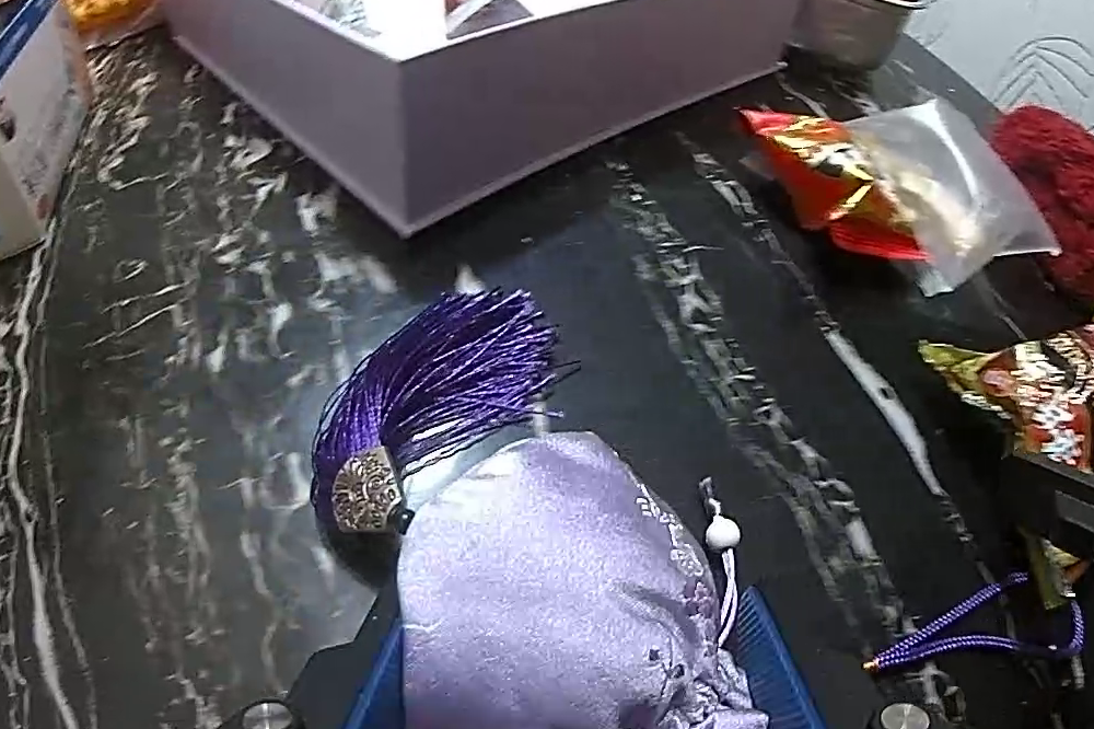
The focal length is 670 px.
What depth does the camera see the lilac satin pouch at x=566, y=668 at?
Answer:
0.093 metres
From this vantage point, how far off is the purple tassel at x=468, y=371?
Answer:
0.161 metres
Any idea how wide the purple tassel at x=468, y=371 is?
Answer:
0.030 metres
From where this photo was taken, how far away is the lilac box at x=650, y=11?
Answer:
0.199 metres
